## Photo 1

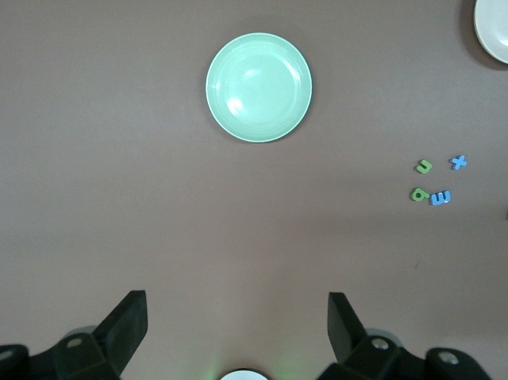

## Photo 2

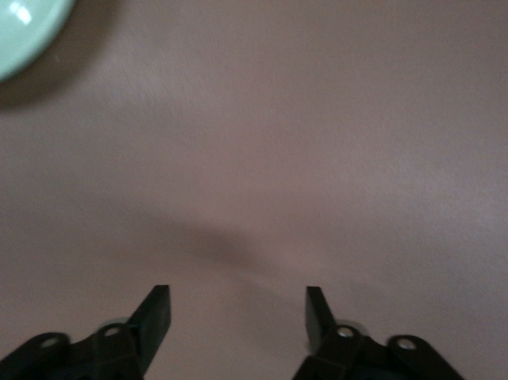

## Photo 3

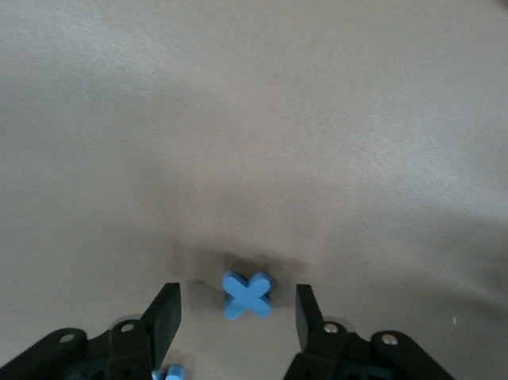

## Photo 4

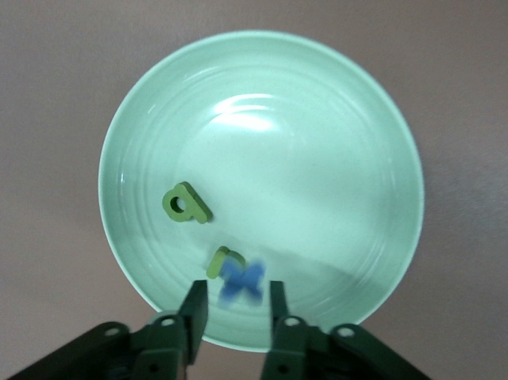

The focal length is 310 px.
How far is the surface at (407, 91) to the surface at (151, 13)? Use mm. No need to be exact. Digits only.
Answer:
170
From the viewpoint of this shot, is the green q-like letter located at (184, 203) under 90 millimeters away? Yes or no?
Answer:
no
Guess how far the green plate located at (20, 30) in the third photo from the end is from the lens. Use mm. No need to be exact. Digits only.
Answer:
179
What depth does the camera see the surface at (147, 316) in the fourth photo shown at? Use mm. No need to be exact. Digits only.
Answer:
247
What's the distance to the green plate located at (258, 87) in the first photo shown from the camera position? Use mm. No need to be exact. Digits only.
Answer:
597
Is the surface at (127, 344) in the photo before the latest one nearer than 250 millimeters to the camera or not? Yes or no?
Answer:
yes
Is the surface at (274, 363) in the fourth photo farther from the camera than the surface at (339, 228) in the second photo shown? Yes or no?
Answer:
no
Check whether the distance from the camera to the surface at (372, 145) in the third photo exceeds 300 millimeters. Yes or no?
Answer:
no
